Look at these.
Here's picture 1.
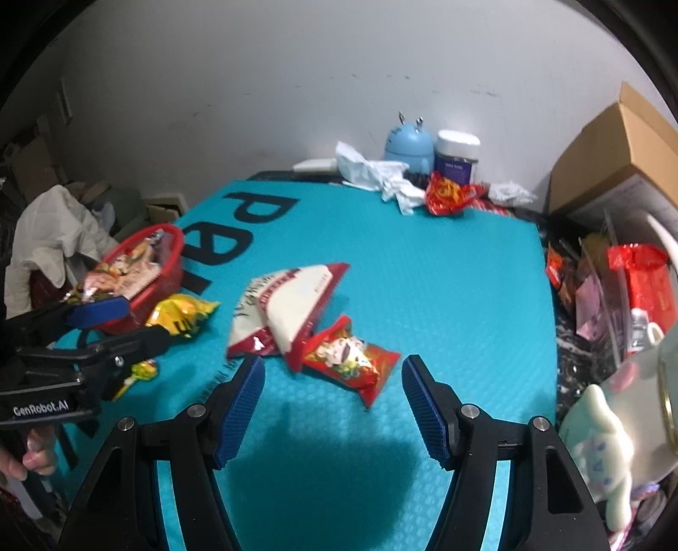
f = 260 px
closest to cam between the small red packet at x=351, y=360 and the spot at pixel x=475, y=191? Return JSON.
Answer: {"result": "small red packet at x=351, y=360"}
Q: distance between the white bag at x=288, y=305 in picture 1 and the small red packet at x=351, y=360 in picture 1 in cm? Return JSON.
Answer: {"result_cm": 5.9}
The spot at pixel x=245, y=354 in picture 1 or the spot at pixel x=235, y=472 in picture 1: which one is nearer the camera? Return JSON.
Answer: {"result": "spot at pixel x=235, y=472 in picture 1"}
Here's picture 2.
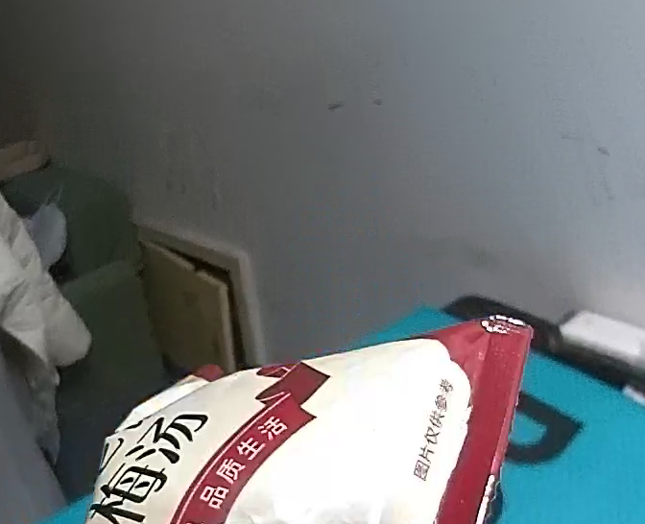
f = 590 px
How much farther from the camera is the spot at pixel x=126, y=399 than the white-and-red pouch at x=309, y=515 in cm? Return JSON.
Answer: {"result_cm": 111.8}
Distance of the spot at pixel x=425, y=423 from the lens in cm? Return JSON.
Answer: {"result_cm": 8.9}
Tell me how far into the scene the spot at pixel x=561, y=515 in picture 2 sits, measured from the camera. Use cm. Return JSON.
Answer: {"result_cm": 35.5}
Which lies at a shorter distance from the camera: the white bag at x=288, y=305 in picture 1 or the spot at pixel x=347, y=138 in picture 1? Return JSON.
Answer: {"result": "white bag at x=288, y=305 in picture 1"}
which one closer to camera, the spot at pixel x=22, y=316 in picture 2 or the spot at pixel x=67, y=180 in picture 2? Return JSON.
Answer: {"result": "spot at pixel x=22, y=316 in picture 2"}
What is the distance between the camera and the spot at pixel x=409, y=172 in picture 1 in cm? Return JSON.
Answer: {"result_cm": 35.7}
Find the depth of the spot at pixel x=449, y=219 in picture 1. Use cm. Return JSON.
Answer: {"result_cm": 31.8}
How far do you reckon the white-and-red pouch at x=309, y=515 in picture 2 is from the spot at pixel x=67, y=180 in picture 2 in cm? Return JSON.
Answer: {"result_cm": 137.6}
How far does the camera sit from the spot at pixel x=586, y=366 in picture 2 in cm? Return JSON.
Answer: {"result_cm": 50.6}
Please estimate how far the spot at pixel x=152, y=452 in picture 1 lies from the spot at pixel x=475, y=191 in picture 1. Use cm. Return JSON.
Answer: {"result_cm": 37.8}
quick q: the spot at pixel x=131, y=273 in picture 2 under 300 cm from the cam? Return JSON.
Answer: {"result": true}
